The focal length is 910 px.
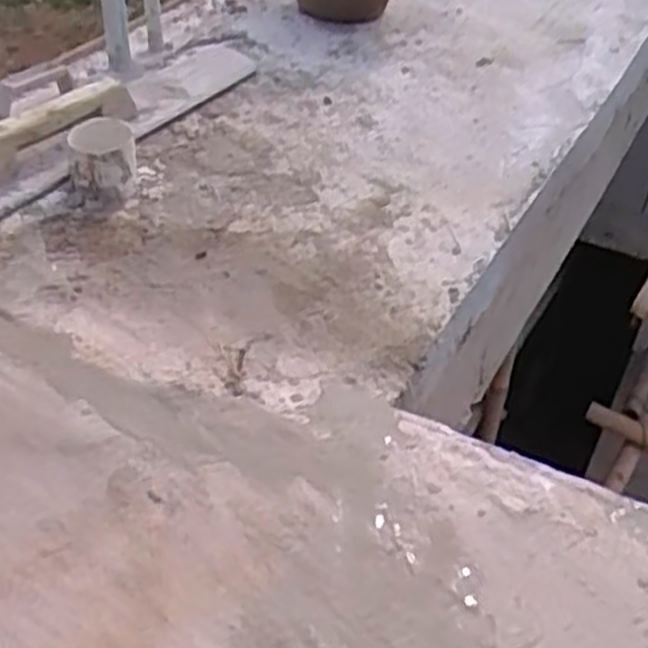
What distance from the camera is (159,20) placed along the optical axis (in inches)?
52.44

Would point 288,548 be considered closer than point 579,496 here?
Yes

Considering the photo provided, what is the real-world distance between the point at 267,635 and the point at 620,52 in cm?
118.5

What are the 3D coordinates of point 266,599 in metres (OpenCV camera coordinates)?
(-0.042, 0.200, 0.667)

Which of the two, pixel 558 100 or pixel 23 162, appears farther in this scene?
pixel 558 100

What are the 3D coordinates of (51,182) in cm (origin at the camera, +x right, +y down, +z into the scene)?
(-32.5, -16.9, 107.4)

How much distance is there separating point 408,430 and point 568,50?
2.979ft

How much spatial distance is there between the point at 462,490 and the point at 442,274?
1.040 ft

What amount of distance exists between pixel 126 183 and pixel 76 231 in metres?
0.095

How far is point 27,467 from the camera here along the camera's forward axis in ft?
2.472

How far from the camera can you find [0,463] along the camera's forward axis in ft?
2.480

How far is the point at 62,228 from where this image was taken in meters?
1.036

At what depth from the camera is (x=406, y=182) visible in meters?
1.150

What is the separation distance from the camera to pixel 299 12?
1.458m

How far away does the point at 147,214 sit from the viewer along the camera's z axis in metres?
1.069

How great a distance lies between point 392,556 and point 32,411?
1.106ft

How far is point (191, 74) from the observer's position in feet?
4.208

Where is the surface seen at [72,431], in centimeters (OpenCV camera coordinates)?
(-21.5, 9.2, 77.8)

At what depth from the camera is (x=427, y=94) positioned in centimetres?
135.4

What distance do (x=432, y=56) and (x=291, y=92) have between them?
27.4 cm

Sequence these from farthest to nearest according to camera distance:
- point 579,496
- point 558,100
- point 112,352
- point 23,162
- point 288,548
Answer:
1. point 558,100
2. point 23,162
3. point 112,352
4. point 579,496
5. point 288,548

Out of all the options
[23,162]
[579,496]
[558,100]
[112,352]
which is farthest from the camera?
[558,100]

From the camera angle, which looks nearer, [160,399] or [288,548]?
[288,548]
